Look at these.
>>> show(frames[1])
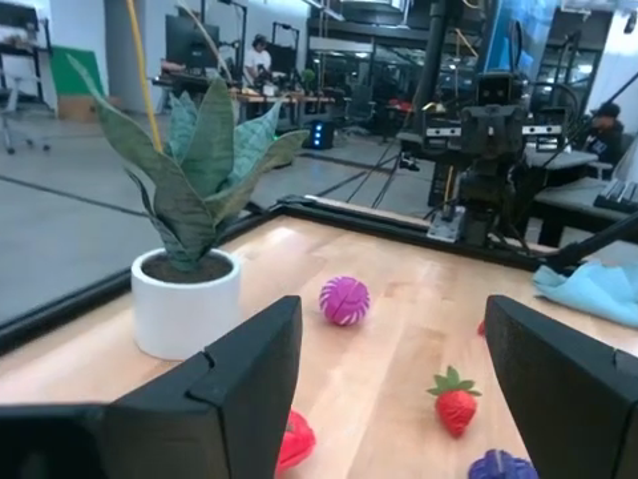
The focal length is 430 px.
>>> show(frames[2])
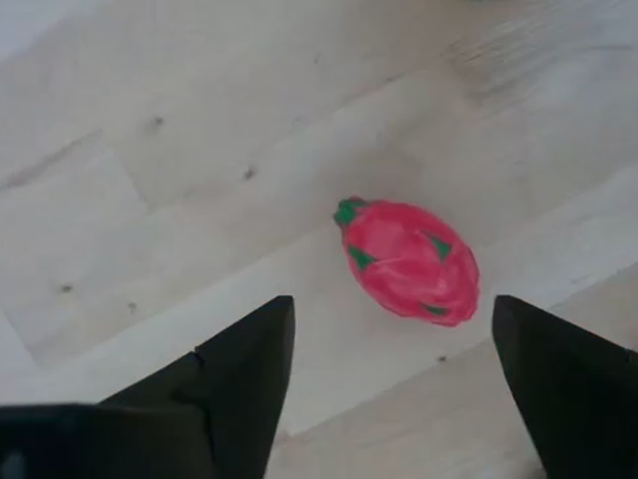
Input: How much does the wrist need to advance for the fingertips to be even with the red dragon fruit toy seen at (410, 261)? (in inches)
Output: 2.8
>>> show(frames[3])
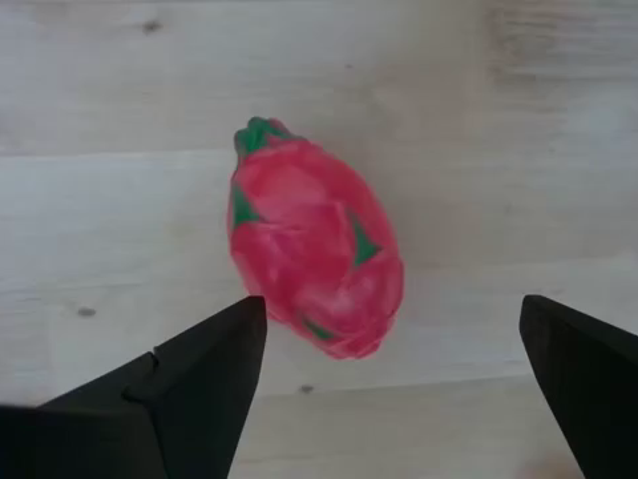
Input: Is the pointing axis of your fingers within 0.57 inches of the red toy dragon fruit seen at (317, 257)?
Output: nope
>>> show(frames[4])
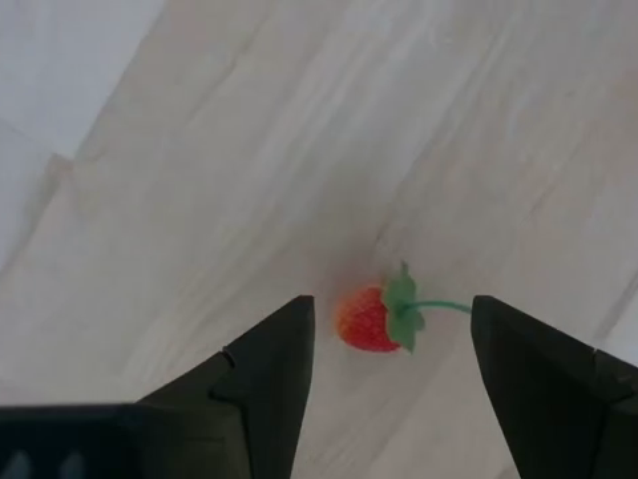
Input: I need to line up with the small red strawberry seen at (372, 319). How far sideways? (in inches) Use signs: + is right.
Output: -0.2
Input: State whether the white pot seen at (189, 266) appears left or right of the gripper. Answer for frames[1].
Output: left
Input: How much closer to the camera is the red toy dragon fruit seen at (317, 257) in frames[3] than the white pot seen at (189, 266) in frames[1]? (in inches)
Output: 10.9
